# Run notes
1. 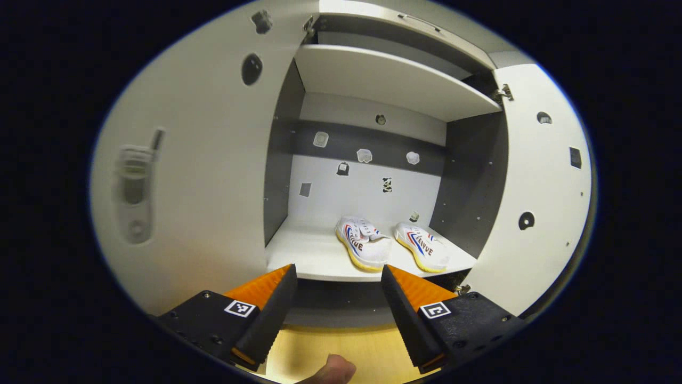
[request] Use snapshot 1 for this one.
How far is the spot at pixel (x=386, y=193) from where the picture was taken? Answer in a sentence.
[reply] The distance from the camera to the spot at pixel (x=386, y=193) is 49 cm.
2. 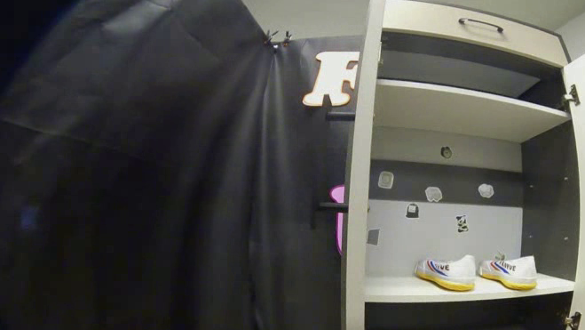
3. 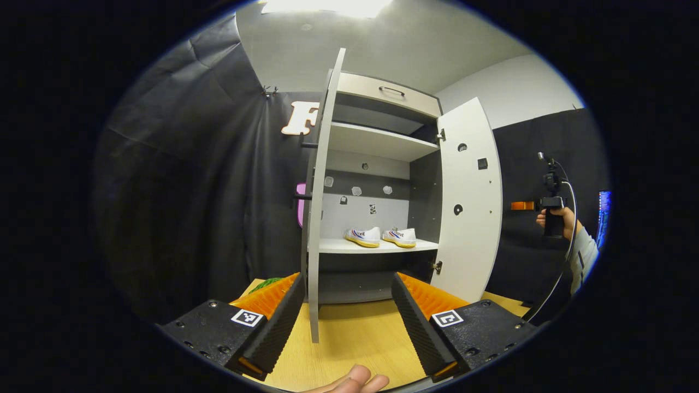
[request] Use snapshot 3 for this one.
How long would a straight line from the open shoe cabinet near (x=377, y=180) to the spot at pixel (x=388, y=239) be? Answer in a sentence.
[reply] The distance of the open shoe cabinet near (x=377, y=180) from the spot at pixel (x=388, y=239) is about 32 cm.
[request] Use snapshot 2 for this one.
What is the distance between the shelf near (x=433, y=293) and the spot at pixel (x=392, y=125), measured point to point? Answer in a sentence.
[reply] As the crow flies, the shelf near (x=433, y=293) to the spot at pixel (x=392, y=125) is 52 cm.
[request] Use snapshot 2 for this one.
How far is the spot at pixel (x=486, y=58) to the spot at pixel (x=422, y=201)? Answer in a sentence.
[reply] As the crow flies, the spot at pixel (x=486, y=58) to the spot at pixel (x=422, y=201) is 47 cm.
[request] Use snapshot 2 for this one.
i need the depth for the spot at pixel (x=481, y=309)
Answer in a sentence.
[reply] Relative to the camera, the spot at pixel (x=481, y=309) sits at a depth of 50 cm.
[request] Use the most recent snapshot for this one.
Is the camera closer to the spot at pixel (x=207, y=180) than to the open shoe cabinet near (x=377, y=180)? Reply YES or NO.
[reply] YES
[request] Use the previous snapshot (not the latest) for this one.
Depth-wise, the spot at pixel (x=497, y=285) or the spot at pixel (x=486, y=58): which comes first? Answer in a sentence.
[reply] Weighing the spot at pixel (x=497, y=285) against the spot at pixel (x=486, y=58) for camera distance, the nearer is the spot at pixel (x=497, y=285).
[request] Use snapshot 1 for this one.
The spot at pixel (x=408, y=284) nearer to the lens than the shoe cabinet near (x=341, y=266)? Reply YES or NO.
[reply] YES
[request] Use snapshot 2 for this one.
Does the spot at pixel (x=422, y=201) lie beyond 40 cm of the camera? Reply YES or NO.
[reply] YES
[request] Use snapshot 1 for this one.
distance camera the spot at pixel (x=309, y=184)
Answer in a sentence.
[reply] The estimated depth of the spot at pixel (x=309, y=184) from the camera is 48 cm.
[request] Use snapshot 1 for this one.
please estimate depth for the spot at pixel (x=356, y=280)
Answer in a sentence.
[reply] From the lens, the spot at pixel (x=356, y=280) is about 25 cm away.
